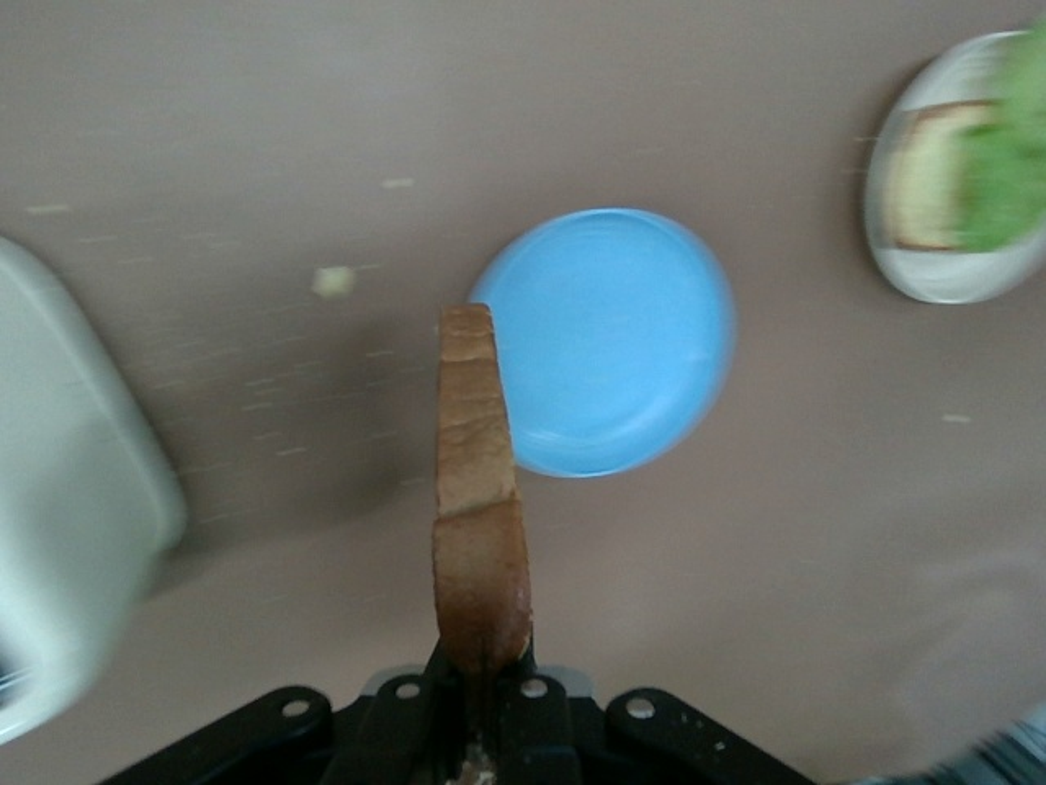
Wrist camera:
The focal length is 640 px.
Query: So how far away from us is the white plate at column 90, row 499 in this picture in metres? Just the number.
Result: 0.326
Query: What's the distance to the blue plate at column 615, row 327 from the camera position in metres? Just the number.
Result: 0.471
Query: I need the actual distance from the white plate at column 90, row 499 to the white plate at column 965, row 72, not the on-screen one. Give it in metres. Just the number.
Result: 0.645
